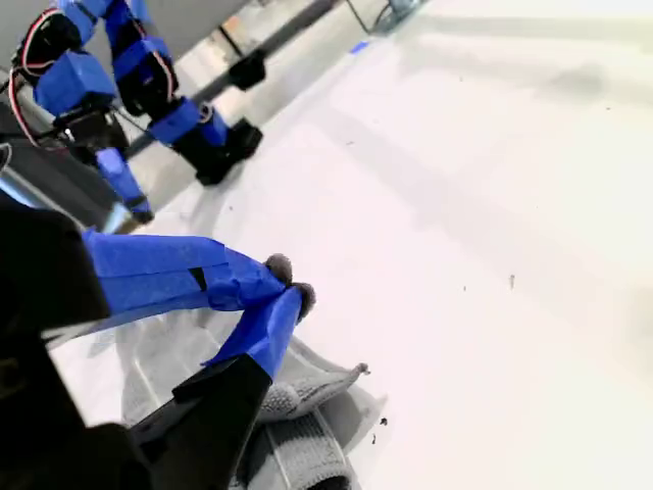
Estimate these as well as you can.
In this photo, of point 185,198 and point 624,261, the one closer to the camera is point 624,261.
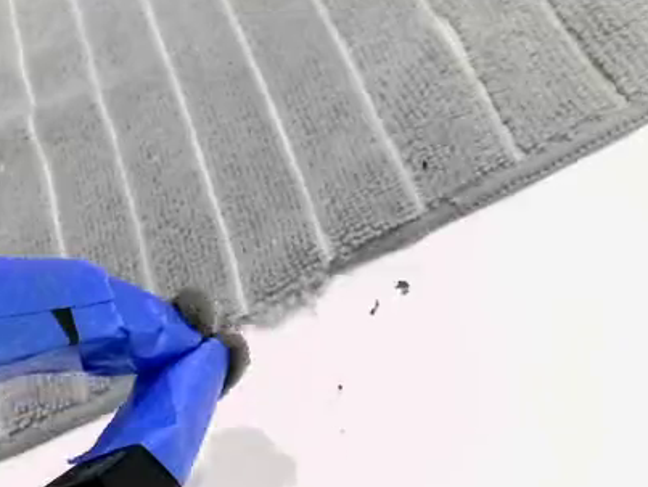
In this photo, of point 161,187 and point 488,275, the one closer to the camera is point 488,275.
